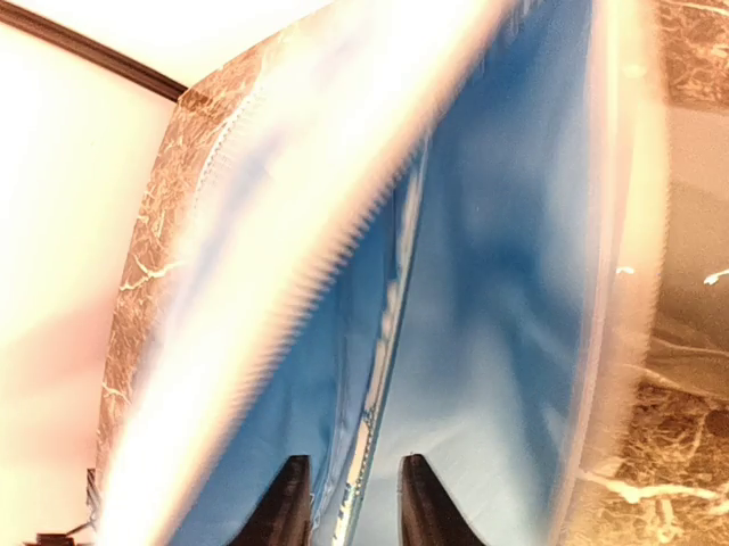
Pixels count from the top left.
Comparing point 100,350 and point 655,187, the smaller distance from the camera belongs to point 655,187.
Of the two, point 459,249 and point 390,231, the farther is point 390,231.
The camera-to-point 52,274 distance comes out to 0.502 m.
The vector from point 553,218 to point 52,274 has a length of 0.670 m.
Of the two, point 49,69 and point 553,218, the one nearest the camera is point 553,218.
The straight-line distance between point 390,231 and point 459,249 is 0.046 m.
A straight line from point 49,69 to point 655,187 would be 0.782 m long.
